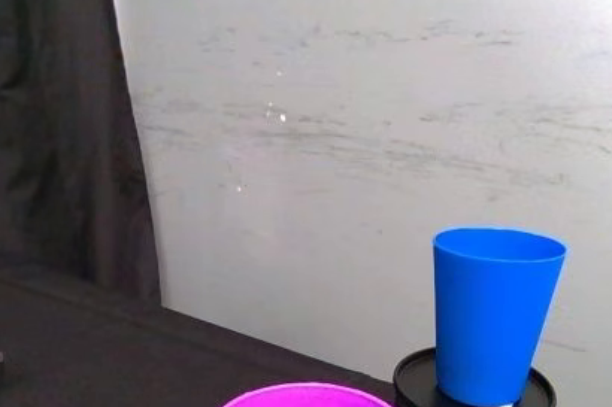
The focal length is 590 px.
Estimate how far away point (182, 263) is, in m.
1.049
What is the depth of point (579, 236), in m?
0.620
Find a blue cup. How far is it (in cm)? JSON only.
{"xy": [496, 273], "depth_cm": 26.7}
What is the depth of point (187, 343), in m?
0.579
